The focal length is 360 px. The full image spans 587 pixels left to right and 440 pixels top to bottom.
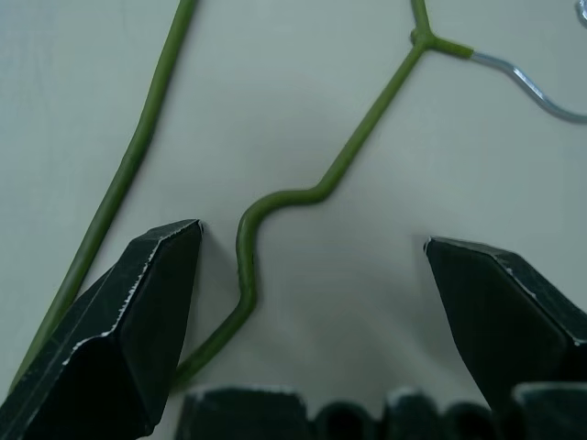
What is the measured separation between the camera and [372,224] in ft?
0.362

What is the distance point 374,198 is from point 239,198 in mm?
41

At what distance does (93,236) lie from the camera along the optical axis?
9.5cm

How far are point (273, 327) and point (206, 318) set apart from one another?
0.059 ft

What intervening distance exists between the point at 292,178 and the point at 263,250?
0.023m

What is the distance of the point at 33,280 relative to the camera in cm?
9.0

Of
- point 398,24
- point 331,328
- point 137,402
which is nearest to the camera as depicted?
point 137,402

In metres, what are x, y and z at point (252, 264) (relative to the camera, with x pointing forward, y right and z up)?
(0.101, -0.010, -0.012)

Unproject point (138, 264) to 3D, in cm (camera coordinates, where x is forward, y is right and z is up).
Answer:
(6.7, -2.8, -0.8)

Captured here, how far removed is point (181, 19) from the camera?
114 millimetres

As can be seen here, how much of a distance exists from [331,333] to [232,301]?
0.028 meters

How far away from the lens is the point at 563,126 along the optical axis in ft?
0.447

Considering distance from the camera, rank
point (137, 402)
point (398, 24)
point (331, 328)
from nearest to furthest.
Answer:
point (137, 402) < point (331, 328) < point (398, 24)

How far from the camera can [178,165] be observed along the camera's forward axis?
10.4cm

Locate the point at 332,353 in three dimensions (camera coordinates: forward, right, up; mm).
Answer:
(99, 12, -37)

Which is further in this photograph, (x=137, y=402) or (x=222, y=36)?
(x=222, y=36)

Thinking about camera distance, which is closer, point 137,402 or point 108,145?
point 137,402

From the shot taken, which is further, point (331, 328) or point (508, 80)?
point (508, 80)

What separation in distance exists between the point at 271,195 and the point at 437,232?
54 mm

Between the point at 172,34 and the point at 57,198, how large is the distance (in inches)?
2.36

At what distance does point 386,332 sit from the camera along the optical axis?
10.3cm

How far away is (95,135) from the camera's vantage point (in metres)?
0.102

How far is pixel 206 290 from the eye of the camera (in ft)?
0.318
